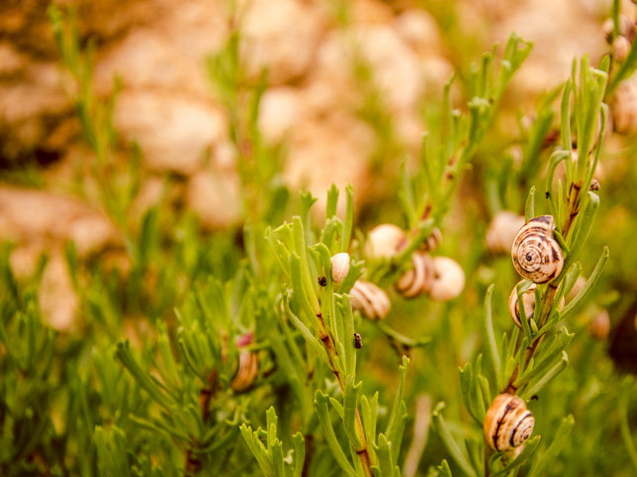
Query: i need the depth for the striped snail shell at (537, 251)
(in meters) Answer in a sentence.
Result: From the viewpoint of this photo, the striped snail shell at (537, 251) is 0.167 m away.
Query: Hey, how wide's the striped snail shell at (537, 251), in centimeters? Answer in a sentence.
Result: The width across the striped snail shell at (537, 251) works out to 1.5 cm.
